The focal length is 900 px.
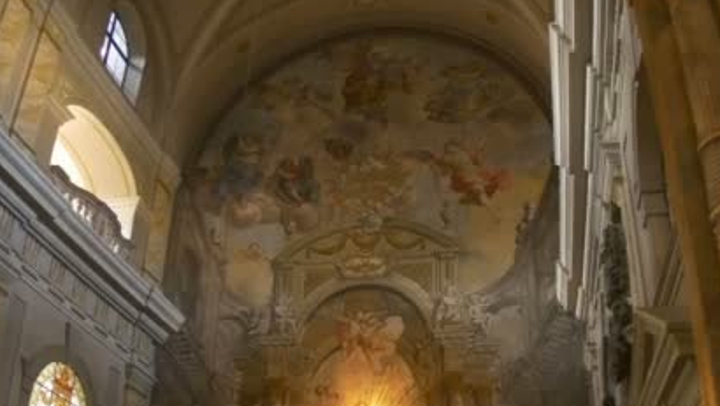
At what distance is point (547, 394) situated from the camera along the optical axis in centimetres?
1715

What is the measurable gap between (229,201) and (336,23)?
4.70 metres

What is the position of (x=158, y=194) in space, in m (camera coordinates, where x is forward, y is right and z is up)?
(17.53, -3.89, 0.17)

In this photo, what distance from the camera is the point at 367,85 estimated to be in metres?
20.8

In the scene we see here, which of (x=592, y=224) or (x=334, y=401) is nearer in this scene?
(x=592, y=224)

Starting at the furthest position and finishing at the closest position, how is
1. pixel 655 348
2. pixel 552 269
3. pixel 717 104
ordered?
1. pixel 552 269
2. pixel 655 348
3. pixel 717 104

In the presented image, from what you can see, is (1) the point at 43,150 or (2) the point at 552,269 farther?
(2) the point at 552,269

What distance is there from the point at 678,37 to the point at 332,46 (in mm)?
16077

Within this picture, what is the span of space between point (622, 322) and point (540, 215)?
10334mm

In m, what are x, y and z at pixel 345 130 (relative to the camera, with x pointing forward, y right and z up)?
(20.67, -0.34, 1.65)

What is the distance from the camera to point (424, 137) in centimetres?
2044

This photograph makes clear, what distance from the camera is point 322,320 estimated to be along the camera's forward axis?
1939cm

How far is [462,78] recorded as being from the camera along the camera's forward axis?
20468 mm

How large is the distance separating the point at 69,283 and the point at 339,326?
700cm

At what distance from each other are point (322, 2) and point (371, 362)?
25.6ft

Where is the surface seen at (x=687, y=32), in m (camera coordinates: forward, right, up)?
(5.25, 1.92, 1.00)

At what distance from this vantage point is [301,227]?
66.2ft

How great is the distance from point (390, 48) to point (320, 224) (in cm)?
438

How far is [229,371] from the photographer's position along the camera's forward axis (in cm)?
1889

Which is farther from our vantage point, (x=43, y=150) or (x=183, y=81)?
(x=183, y=81)

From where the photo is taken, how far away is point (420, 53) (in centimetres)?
2070

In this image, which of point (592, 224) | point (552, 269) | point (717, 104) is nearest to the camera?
point (717, 104)

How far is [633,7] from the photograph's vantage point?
18.8 feet
